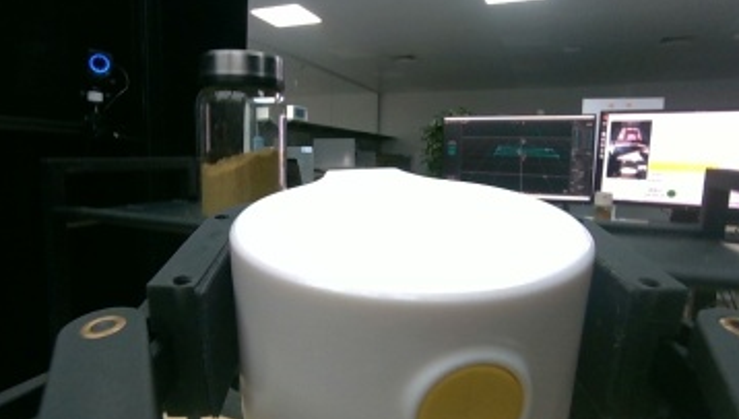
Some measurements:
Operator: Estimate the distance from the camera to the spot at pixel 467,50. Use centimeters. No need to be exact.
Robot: 471
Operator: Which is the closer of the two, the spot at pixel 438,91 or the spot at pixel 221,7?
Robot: spot at pixel 221,7
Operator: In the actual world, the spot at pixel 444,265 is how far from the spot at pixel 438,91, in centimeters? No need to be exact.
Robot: 578
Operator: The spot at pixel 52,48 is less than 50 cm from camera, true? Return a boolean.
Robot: False
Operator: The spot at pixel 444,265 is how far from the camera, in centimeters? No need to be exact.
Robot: 7
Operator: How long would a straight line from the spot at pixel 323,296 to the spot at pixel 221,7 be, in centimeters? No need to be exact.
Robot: 151
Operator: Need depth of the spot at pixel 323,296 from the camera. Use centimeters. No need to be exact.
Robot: 6
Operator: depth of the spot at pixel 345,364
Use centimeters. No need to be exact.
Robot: 6
